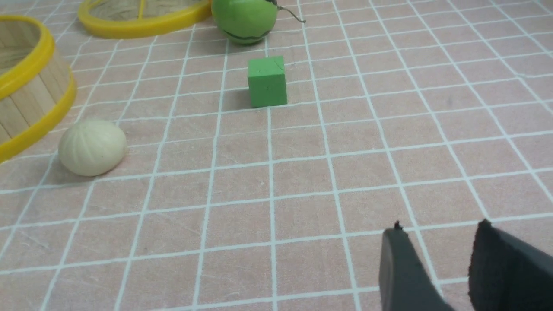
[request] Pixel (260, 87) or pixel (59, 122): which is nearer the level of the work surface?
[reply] pixel (59, 122)
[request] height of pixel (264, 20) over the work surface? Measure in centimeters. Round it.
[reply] 3 cm
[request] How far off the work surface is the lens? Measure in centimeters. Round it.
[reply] 22 cm
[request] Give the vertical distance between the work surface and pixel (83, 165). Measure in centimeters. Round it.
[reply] 2 cm
